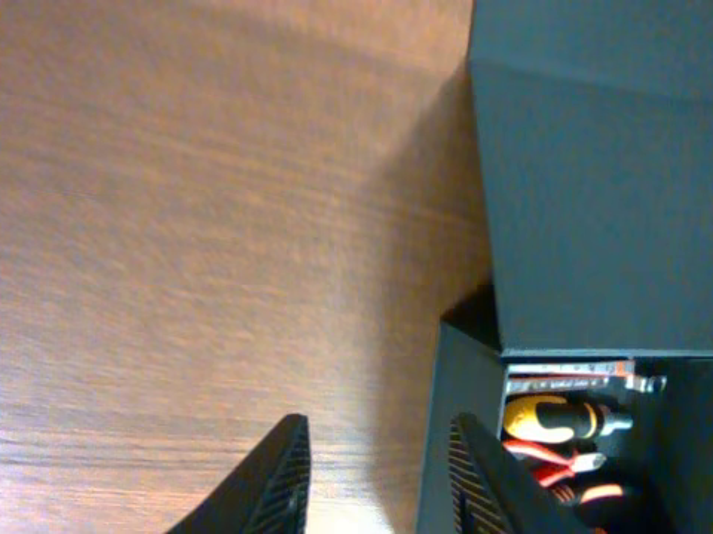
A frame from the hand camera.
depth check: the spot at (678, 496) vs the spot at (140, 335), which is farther the spot at (678, 496)
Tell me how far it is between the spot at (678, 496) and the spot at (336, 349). about 27.3 cm
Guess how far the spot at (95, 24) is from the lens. about 24.7 cm
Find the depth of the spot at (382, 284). about 30.0 cm
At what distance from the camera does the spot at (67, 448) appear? about 27.5 cm
